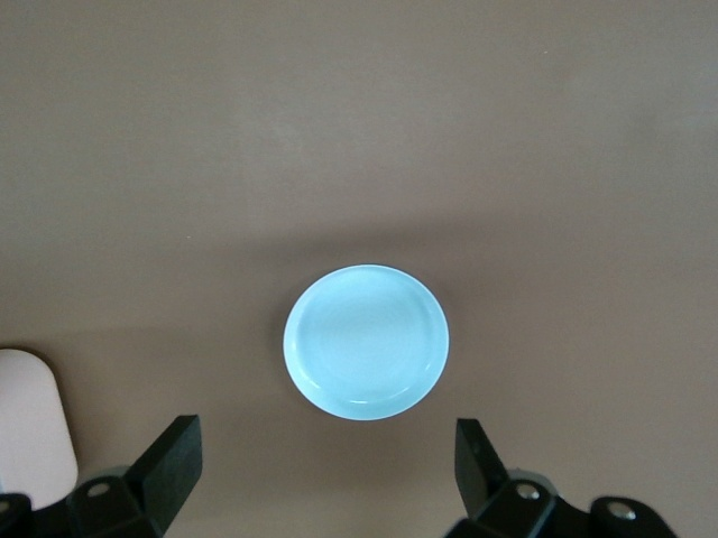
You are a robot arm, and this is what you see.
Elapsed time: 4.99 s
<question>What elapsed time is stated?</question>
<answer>The stated elapsed time is 4.99 s.</answer>
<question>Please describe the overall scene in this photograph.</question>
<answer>A round, light blue plate rests on a plain greyish-brown surface near the centre of the view. Two black gripper fingers extend into the frame from the bottom edge, and a pale object with rounded corners is partly visible at the lower left.</answer>
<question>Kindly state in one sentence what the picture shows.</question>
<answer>The picture shows a light blue plate on a greyish-brown surface, with black gripper fingers at the bottom and part of a pale, rounded object at the left edge.</answer>
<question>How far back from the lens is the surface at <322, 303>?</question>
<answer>Roughly 49 centimeters from the viewpoint.</answer>
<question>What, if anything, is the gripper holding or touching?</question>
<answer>Nothing is held between the fingers.</answer>
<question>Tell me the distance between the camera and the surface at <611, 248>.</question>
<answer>Looks like 50 centimeters.</answer>
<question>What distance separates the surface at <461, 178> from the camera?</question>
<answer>It's roughly 48 centimeters from the lens.</answer>
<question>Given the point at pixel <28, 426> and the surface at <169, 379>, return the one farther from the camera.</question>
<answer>the surface at <169, 379></answer>
